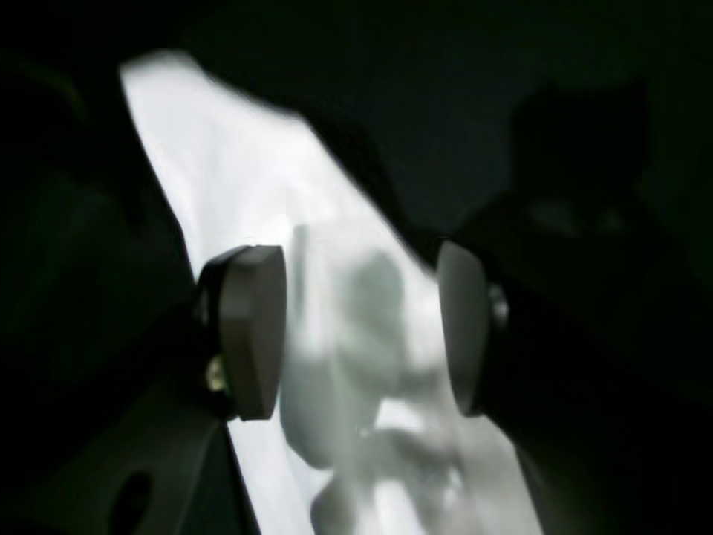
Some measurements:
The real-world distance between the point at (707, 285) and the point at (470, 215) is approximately 7.8 centimetres.
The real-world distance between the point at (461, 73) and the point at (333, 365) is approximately 11.7 centimetres.
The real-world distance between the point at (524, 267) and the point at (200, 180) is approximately 13.0 centimetres.
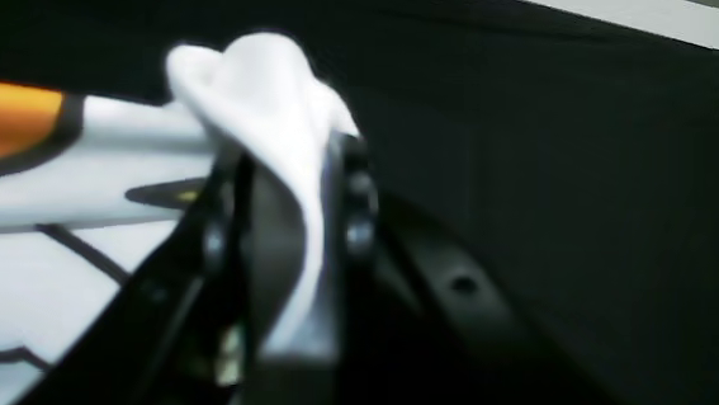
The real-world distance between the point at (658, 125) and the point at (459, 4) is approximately 18.3 centimetres.
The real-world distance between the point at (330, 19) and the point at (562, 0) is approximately 21.6 centimetres.
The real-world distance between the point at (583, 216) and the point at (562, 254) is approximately 4.0 centimetres.
